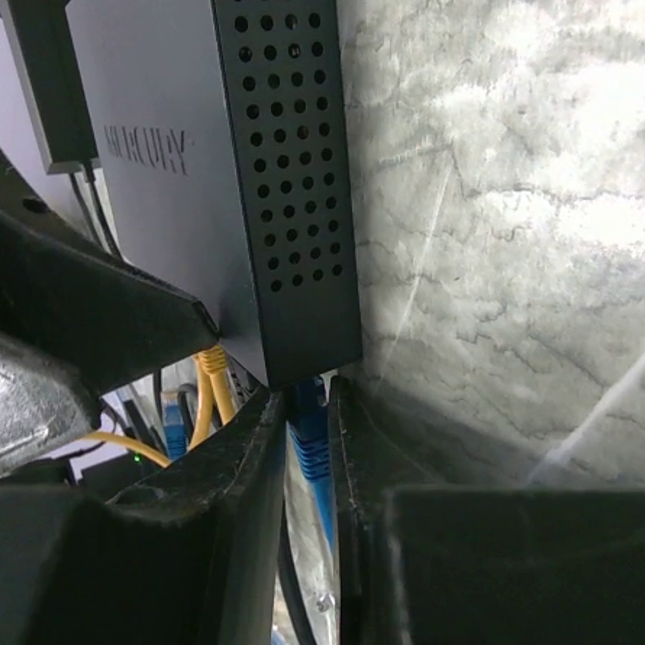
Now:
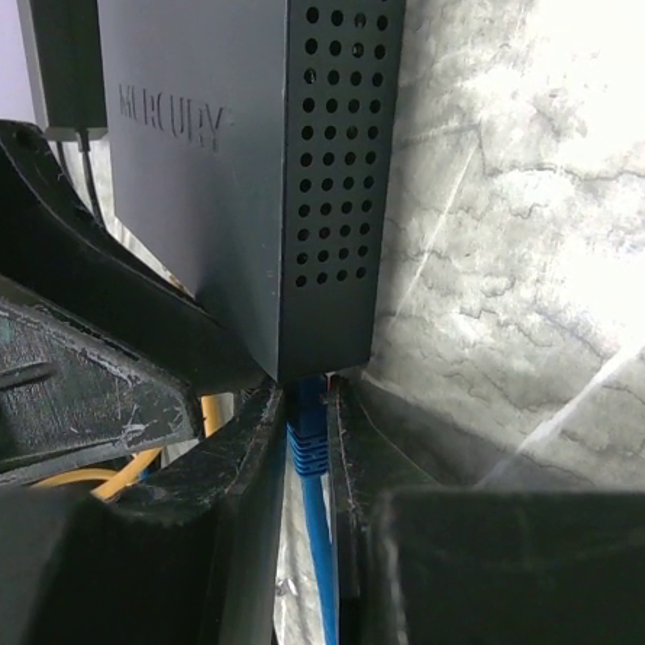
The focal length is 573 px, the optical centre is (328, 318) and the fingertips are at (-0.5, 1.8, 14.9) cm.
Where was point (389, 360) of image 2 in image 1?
[394, 383]
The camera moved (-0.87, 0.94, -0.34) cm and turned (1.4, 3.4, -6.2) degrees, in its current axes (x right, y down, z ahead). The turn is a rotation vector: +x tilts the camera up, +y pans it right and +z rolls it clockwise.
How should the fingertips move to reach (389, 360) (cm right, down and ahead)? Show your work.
Same point in image 1: (394, 383)
Lens distortion: small
Without the rotation = (394, 383) rotated by (-1.4, -3.4, 6.2) degrees = (352, 402)
Shift in y = 402 - 360 = 42 px
Pixels from centre = 402 - 318 = 84 px
Depth = (focal length × move down - pixels from centre × move ahead) / shift = (573 × 0.94 - 84 × (-0.34)) / 42 = (538.62 - (-28.56)) / 42 = 567.18 / 42 = 13.5 cm
Right of the camera = (x - centre x) × depth / focal length = (389 - 328) × 13.5 / 573 = 1.4 cm
Down from the camera = (y - centre y) × depth / focal length = (360 - 318) × 13.5 / 573 = 1.0 cm
Offset = (right, down, depth) - fingertips = (1.4, 1.0, 13.5) - (-0.5, 1.8, 14.9) = (1.9, -0.8, -1.4) cm
Is that point where the fingertips would close? maybe
